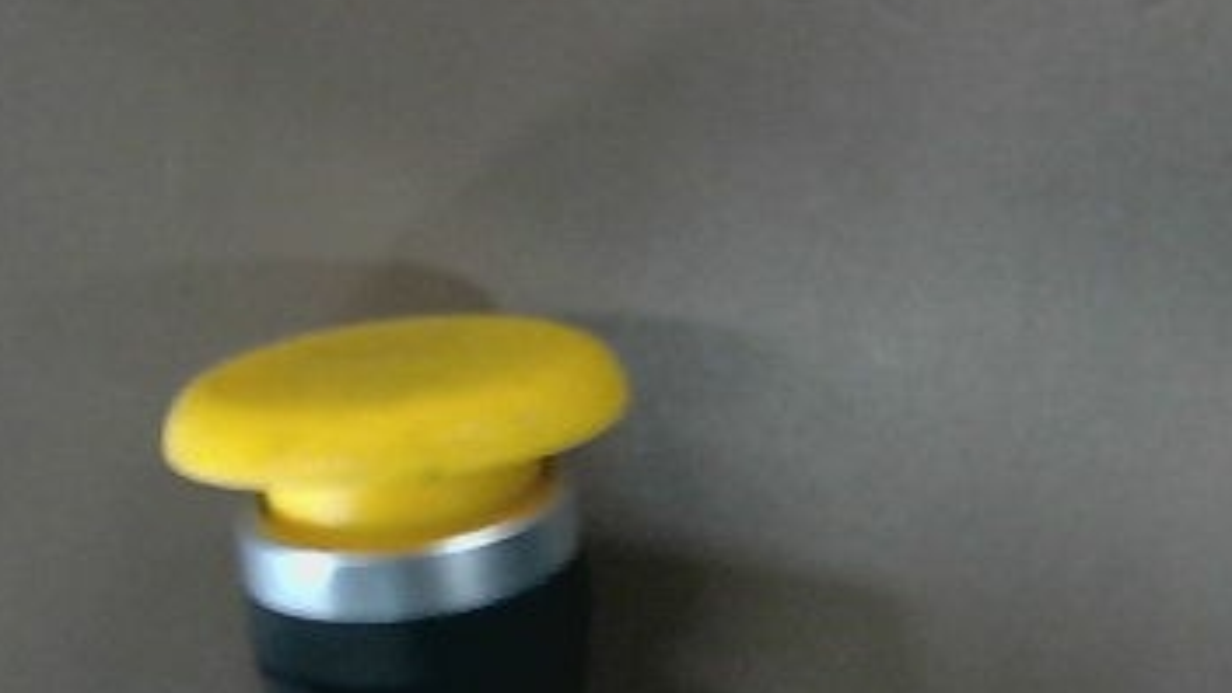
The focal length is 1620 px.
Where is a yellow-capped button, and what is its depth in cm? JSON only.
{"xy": [386, 435], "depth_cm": 12.5}
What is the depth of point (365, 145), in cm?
15.5
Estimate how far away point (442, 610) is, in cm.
12.7
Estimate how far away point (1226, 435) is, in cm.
16.5
